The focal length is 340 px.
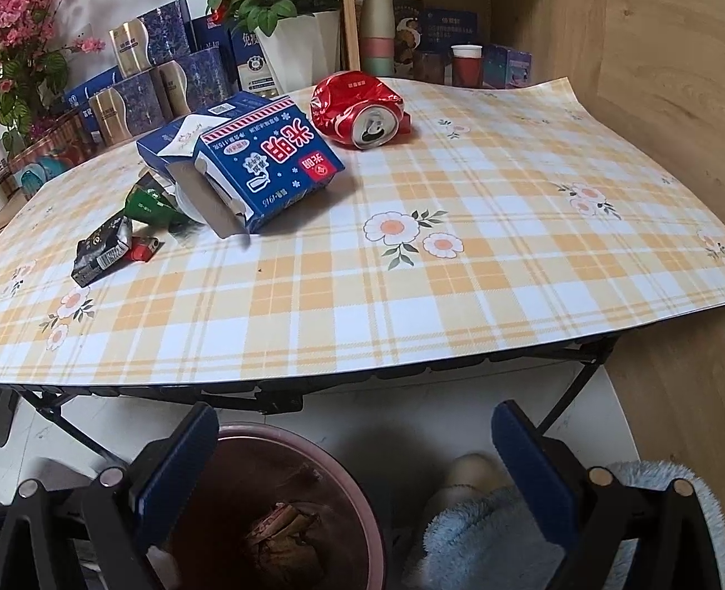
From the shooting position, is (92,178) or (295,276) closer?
(295,276)

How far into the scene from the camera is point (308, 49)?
0.514 metres

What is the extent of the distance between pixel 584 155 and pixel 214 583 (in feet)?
2.344

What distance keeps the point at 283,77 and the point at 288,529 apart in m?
0.760

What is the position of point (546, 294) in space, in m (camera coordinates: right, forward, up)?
(0.111, 0.185, 0.002)

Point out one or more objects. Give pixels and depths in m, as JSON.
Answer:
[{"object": "plaid-covered folding table", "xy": [467, 310], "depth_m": 0.180}]

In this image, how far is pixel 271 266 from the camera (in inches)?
8.45

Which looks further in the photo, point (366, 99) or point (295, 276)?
point (366, 99)

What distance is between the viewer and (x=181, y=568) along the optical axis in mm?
254

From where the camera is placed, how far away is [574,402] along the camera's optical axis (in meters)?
0.611

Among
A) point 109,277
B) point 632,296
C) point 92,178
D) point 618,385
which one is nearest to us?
point 632,296

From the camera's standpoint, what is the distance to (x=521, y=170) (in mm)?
298

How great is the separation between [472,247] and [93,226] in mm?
386

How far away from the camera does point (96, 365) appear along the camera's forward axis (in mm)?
165

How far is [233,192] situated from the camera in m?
0.211

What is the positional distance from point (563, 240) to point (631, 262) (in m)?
0.062

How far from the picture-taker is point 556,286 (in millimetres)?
189

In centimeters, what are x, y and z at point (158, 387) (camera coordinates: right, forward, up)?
(-11.1, 15.8, -4.9)
